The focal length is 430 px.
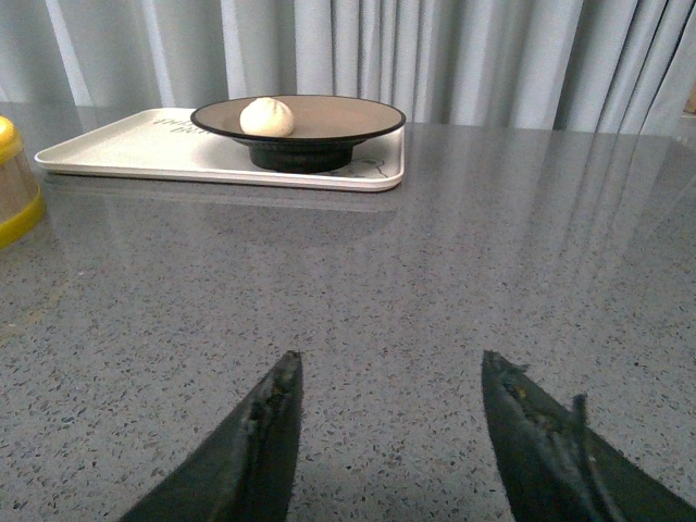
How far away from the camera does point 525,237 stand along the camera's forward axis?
33.6 centimetres

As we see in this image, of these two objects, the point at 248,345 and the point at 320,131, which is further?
the point at 320,131

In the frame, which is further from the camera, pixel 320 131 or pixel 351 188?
pixel 320 131

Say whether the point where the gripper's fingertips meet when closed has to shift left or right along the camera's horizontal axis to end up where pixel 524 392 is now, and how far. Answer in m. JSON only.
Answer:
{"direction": "right", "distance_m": 0.026}

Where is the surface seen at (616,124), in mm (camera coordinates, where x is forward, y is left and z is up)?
(645, -402, 214)

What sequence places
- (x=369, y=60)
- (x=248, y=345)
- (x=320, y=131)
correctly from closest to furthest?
(x=248, y=345) < (x=320, y=131) < (x=369, y=60)

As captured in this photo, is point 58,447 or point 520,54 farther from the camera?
point 520,54

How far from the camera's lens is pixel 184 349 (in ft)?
0.708

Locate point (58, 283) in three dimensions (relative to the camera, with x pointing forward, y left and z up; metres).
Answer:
(0.267, 0.181, -0.010)

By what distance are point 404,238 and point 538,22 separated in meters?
0.480

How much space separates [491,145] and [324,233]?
1.143 ft

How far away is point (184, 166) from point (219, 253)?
0.202m

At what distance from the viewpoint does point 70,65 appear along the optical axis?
69.0cm

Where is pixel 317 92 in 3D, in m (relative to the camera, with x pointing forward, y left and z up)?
(0.673, 0.049, 0.271)

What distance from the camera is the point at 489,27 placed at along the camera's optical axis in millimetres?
595

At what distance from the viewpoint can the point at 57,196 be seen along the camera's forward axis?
39.1 cm

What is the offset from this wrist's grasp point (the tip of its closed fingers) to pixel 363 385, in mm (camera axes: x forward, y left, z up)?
(98, 1, -32)

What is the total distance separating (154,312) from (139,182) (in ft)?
0.762

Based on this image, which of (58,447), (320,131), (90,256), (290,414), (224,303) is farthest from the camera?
(320,131)

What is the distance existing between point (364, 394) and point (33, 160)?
49.6 cm

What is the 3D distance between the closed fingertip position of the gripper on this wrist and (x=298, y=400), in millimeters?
22

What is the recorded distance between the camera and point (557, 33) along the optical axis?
0.594 metres

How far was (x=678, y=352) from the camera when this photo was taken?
0.729ft

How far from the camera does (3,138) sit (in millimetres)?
307

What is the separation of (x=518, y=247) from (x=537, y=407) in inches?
10.34

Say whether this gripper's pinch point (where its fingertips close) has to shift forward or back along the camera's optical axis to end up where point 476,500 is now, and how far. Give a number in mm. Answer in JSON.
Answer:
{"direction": "forward", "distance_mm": 51}

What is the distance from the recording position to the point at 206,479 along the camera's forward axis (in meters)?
0.061
